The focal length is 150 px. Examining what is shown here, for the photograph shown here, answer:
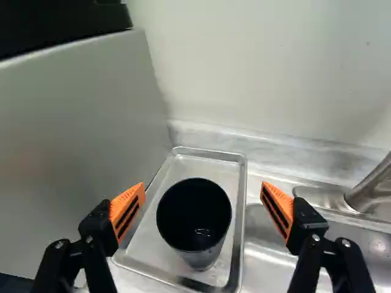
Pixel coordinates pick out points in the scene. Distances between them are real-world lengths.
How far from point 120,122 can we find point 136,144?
60 millimetres

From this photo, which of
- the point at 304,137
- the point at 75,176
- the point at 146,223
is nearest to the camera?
the point at 75,176

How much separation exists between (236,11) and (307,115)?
0.862 feet

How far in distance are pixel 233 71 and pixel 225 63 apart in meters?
0.026

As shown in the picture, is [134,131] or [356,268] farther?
[134,131]

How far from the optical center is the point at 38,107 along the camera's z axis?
5.55 inches

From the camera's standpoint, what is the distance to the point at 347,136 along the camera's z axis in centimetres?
34.3

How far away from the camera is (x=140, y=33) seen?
249 mm

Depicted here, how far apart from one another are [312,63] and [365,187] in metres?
0.272

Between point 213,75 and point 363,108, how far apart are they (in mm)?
327

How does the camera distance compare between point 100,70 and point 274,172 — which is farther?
point 274,172

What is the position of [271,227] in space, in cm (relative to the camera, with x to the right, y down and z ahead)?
(15.1, 16.1, 31.6)

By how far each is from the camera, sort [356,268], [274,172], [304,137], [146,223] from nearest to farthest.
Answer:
[356,268], [146,223], [304,137], [274,172]

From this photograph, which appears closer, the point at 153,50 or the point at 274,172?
the point at 153,50

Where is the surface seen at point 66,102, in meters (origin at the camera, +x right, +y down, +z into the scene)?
(-0.156, -0.058, 0.165)

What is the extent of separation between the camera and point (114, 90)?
0.728ft

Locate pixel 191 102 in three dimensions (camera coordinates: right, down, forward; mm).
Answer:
(-30, -142, 407)

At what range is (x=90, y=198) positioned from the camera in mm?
218

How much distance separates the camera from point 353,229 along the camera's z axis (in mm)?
315

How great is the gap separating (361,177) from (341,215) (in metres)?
0.131

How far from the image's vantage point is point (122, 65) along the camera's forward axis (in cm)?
22.8

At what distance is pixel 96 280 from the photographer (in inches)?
3.15

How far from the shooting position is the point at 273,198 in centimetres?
14.4
